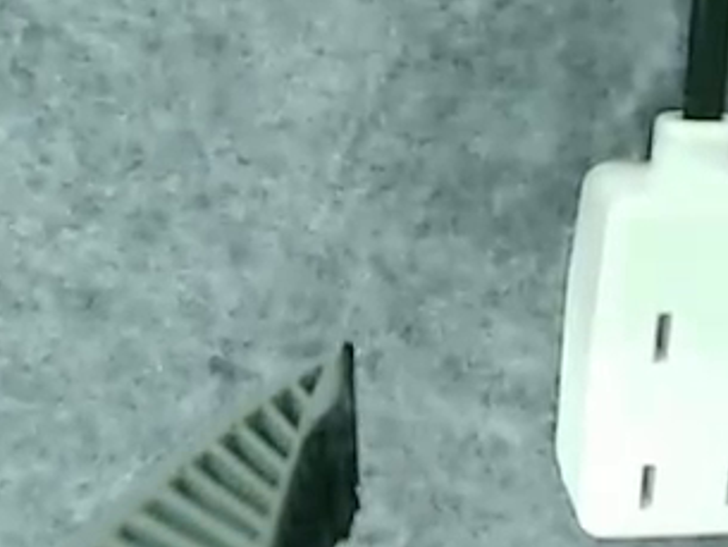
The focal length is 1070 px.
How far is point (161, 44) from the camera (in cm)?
14.4
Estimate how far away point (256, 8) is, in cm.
14.3
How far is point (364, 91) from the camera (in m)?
0.15
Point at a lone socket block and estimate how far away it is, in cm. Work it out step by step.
Position in the image: (688, 304)
Opposite edges: (674, 536), (706, 119)
Apparent span = sqrt((706 - 674)^2 + (536 - 119)^2) = 418 px
Real span ≈ 5.7 cm
Distance = focal length * real span / apparent span = 1070 * 5.7 / 418 = 14.6 cm
